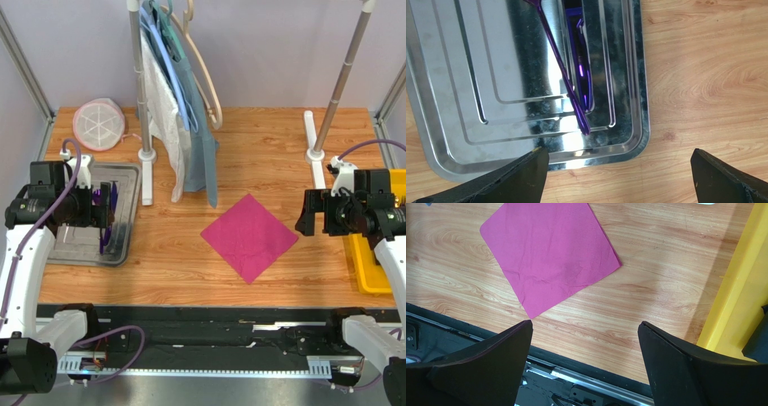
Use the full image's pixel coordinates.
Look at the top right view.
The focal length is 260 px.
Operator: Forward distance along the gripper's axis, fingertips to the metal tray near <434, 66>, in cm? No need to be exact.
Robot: 14 cm
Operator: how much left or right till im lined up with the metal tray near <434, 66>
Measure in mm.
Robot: 204 mm left
